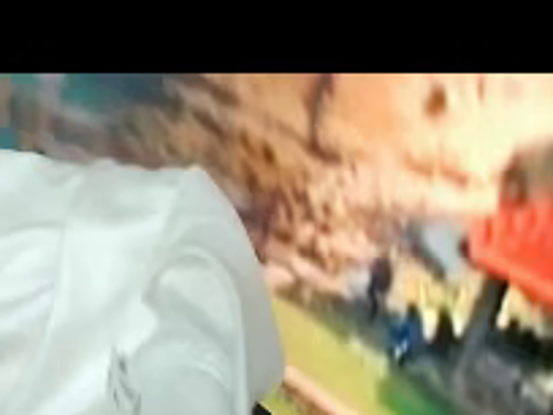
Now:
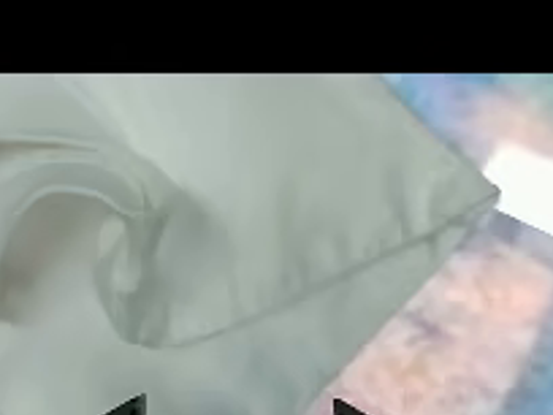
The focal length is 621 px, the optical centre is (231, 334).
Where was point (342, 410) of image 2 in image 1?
on the gripper
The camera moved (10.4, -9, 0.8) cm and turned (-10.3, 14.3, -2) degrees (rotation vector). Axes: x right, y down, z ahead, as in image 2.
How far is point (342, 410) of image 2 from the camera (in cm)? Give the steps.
Match in image 1: it moves with the camera, so can't triangulate
Estimated depth ≈ 15.9 cm
